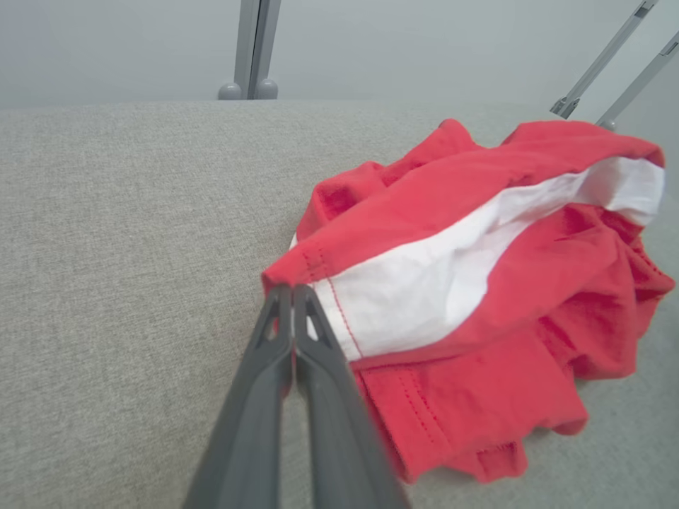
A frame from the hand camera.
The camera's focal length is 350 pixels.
* **distance camera to point (x=566, y=363) (centimetres):** 18.0
* **point (x=173, y=177) z-depth (centimetres):** 21.3
* **point (x=632, y=211) camera range (centimetres):** 21.6
